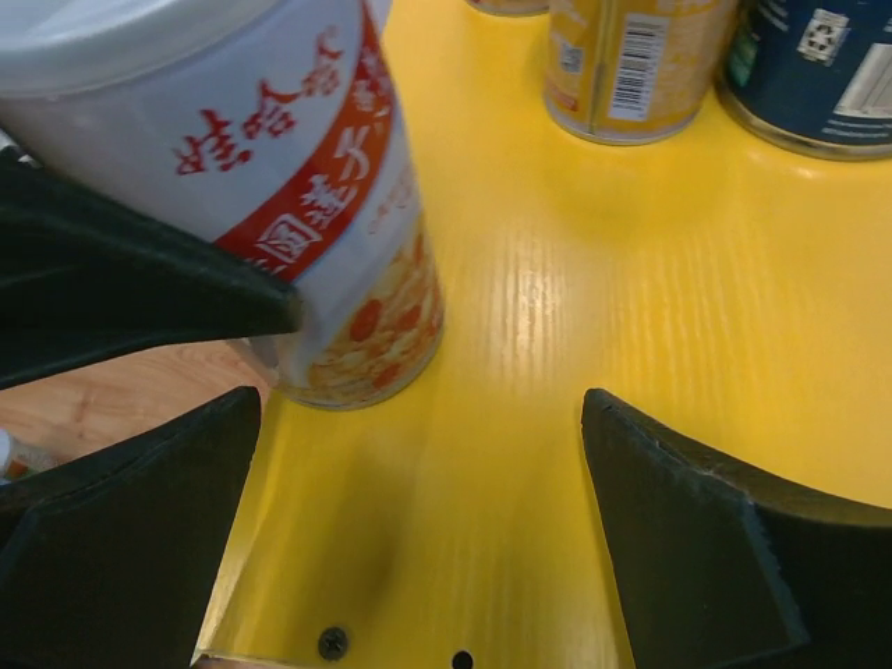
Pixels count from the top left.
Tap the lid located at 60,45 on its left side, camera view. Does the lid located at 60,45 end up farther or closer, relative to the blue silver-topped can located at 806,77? Closer.
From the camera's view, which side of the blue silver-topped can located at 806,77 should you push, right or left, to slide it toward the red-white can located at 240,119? Right.
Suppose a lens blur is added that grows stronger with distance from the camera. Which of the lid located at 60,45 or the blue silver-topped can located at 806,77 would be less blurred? The lid.
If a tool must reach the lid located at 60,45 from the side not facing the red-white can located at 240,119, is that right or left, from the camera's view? Left.
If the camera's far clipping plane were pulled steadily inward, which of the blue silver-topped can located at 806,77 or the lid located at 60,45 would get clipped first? The blue silver-topped can.
